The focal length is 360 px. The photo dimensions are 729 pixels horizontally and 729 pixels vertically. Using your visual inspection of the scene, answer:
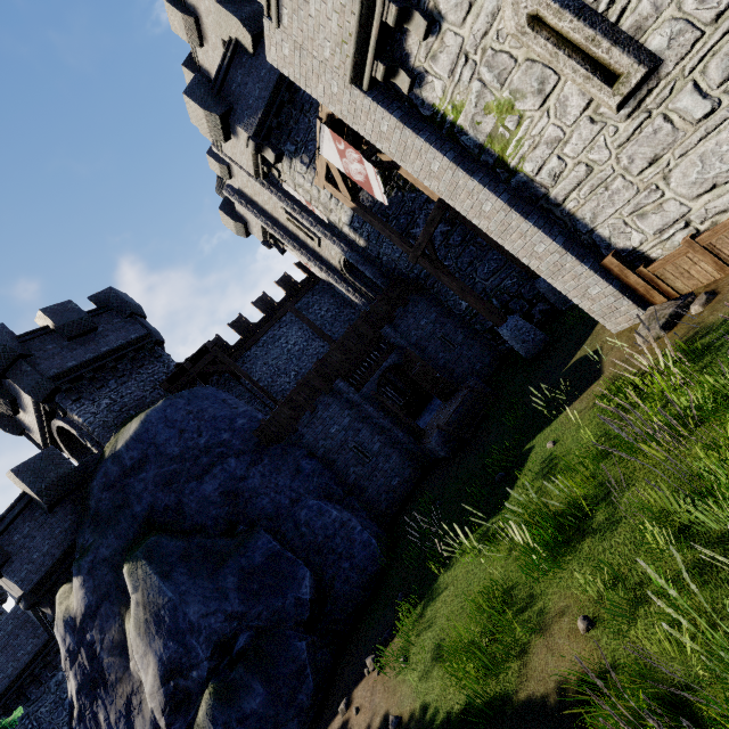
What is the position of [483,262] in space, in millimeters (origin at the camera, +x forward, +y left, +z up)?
(14562, -4756, 4073)

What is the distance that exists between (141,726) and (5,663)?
1840cm

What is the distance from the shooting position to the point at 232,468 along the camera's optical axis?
1225 centimetres

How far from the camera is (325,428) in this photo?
13.7 m

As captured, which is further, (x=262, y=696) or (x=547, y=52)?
(x=262, y=696)

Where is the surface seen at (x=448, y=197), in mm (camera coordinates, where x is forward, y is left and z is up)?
(8695, -1997, 3981)

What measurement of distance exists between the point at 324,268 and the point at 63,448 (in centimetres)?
1555

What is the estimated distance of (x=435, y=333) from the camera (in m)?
15.7

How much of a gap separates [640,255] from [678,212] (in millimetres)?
1057

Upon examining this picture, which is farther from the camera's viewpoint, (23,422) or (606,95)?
(23,422)

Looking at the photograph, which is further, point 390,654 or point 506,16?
point 390,654

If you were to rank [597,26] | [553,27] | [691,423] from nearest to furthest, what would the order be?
[691,423] → [597,26] → [553,27]

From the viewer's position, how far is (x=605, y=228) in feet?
24.3

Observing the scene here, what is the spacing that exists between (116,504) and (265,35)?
47.2ft

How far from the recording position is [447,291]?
15469 millimetres

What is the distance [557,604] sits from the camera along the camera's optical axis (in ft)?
15.1

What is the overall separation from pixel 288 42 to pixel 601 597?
463 inches

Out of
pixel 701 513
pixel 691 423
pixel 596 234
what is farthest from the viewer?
pixel 596 234

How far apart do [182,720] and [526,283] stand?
1650cm

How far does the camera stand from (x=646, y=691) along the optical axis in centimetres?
316

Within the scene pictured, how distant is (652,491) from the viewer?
15.1 ft

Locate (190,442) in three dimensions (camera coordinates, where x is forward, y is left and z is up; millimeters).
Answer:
(12906, 6151, -2763)

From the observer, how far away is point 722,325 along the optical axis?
5.65 m
